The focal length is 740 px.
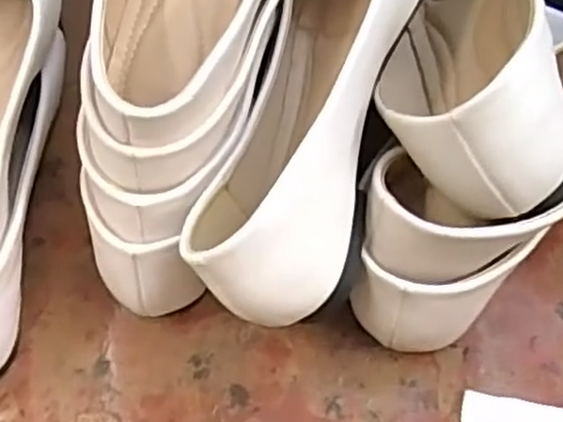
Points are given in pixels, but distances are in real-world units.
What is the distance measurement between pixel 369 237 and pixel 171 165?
0.091 metres

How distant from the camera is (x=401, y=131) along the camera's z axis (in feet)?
1.030

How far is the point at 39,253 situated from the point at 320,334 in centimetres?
15.7

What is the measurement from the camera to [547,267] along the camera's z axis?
1.250 ft

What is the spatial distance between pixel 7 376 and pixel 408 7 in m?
0.266

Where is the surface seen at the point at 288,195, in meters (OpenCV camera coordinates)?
(0.003, -0.007, 0.283)

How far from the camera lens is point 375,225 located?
0.320 m

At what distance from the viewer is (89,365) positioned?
0.381 m

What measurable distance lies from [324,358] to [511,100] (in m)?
0.166

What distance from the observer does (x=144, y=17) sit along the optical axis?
0.342m

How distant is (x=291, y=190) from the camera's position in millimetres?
284

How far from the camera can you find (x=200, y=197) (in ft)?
1.053

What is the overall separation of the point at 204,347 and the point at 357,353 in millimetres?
77

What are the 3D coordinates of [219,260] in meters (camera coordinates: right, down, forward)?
(-0.024, 0.019, 0.288)

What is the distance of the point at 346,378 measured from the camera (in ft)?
1.209

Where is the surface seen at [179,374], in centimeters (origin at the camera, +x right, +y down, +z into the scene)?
(-5.1, 8.1, 37.7)

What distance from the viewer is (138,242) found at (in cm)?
32.7
